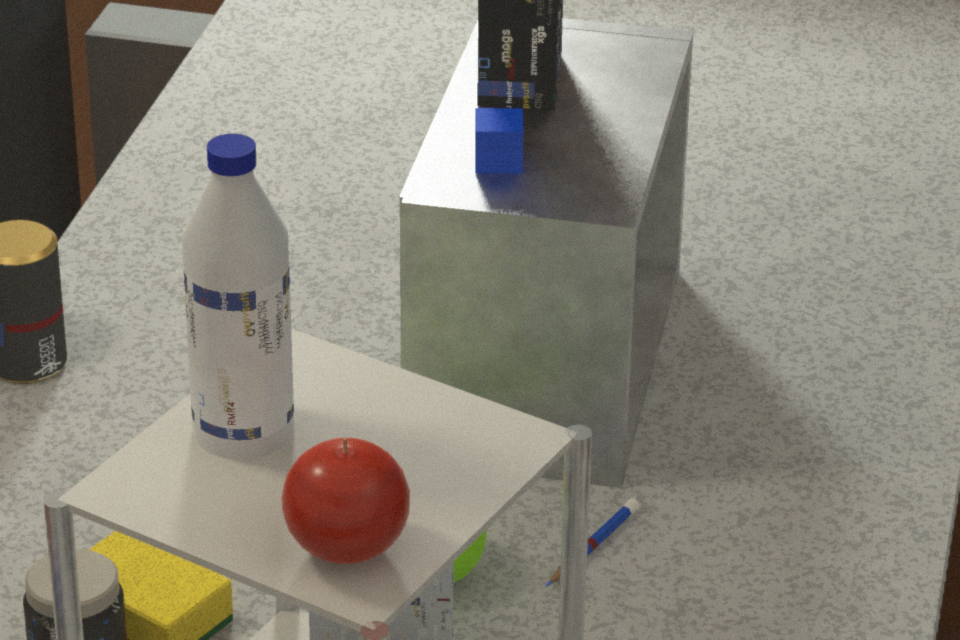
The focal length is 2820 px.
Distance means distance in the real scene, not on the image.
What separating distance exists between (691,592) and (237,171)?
1.880 ft

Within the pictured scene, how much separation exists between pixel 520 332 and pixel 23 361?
0.432 m

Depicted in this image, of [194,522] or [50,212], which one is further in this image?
[50,212]

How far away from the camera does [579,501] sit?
1.852 m

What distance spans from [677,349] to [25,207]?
1.099 m

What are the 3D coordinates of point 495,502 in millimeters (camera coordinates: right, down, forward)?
(10, 114, 1768)

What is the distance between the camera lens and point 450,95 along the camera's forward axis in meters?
2.243

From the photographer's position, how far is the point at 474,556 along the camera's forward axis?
207.2cm

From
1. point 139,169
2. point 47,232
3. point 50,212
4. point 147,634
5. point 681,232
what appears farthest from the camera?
point 50,212

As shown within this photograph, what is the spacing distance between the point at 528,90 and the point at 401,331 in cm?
21.7

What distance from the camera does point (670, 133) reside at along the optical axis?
7.796ft

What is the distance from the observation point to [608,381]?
215.3cm

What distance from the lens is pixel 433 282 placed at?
7.007 ft

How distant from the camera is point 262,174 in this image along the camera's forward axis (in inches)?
102.60

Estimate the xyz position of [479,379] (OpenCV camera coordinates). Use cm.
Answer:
(0.0, 4.6, 217.6)

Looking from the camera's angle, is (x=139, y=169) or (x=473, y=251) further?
(x=139, y=169)

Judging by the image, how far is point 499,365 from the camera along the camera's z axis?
2165mm
